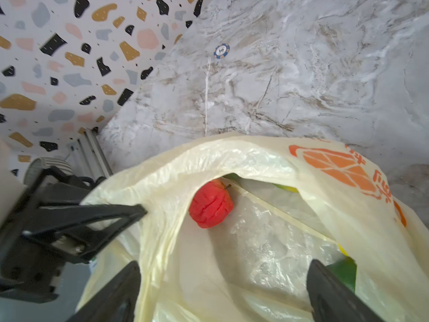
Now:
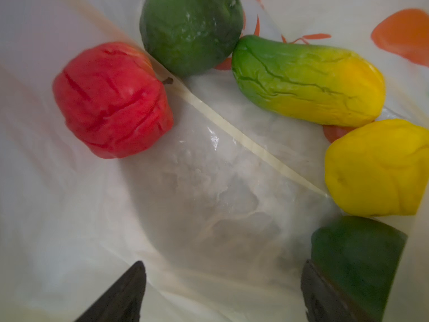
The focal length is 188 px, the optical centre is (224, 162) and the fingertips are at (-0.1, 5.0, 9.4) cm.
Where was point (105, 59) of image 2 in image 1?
[203, 186]
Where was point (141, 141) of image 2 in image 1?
[218, 218]
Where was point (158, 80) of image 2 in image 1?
[223, 189]
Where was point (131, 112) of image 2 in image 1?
[213, 206]
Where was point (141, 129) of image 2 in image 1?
[217, 212]
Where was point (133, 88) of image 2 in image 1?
[213, 195]
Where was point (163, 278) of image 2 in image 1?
[232, 299]
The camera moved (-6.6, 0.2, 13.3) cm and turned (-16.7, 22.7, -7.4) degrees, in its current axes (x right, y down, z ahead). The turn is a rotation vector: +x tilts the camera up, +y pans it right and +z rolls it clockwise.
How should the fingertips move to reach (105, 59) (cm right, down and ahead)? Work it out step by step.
Same point in image 1: (203, 186)
Lens distortion: small, but non-square pixels can throw off triangulation
Depth by eye ≈ 11.9 cm
Right of the camera ≈ -7.6 cm
Down from the camera ≈ -6.1 cm
From the fingertips = (right, down, depth) − fingertips = (-7.6, -6.1, 11.9) − (-0.1, 5.0, 9.4) = (-7.5, -11.1, 2.5) cm
Between the fingers? no
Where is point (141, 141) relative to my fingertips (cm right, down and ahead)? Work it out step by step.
Same point in image 1: (218, 218)
Lens distortion: small, but non-square pixels can throw off triangulation
Depth by eye ≈ 13.7 cm
Right of the camera = (x − centre x) × depth / focal length = (141 − 224) × 13.7 / 188 = -6.0 cm
Down from the camera = (y − centre y) × depth / focal length = (141 − 162) × 13.7 / 188 = -1.5 cm
From the fingertips = (right, down, depth) − fingertips = (-6.0, -1.5, 13.7) − (-0.1, 5.0, 9.4) = (-5.9, -6.5, 4.3) cm
Between the fingers? no
